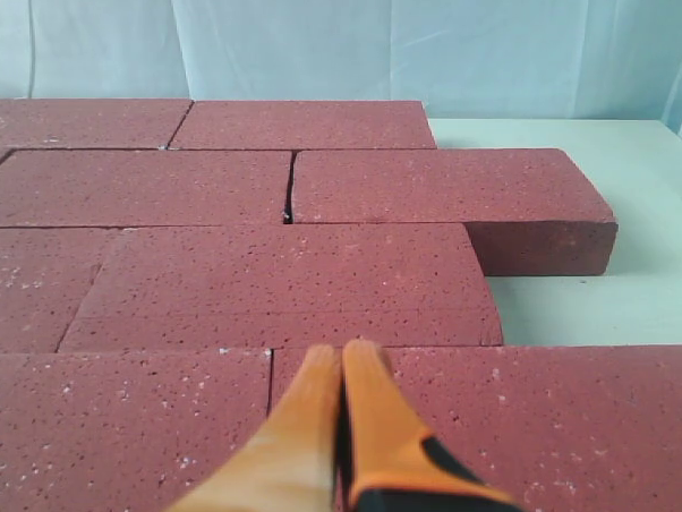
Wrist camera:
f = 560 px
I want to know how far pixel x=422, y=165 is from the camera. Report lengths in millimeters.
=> 461 mm
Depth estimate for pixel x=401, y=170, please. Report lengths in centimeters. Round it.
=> 45 cm
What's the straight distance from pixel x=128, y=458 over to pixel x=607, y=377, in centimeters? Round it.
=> 22 cm
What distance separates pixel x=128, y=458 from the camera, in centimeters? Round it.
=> 24 cm
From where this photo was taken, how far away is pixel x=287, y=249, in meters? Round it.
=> 0.36 m
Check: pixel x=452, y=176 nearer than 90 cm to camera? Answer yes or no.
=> Yes
